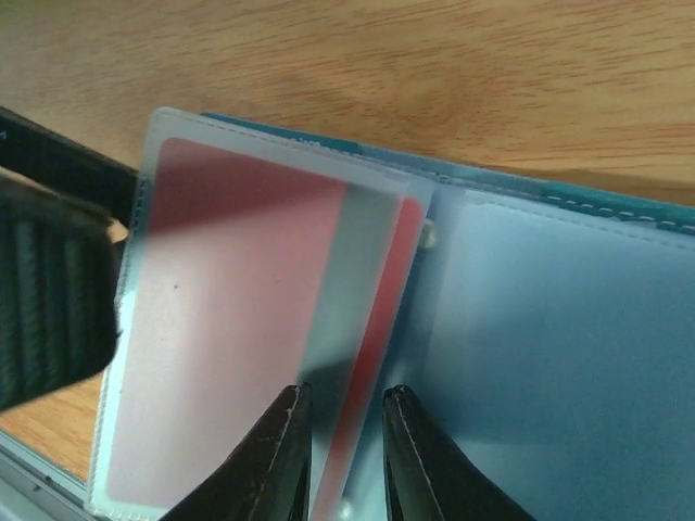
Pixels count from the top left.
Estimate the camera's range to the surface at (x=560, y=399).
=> 8.1 cm
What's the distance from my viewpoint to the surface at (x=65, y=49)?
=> 17.1 cm
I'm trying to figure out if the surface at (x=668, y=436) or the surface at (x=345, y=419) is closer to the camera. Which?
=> the surface at (x=668, y=436)
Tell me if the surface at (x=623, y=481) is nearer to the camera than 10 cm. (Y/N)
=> Y
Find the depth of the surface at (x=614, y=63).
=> 8.0 cm
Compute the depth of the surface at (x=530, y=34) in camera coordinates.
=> 8.7 cm
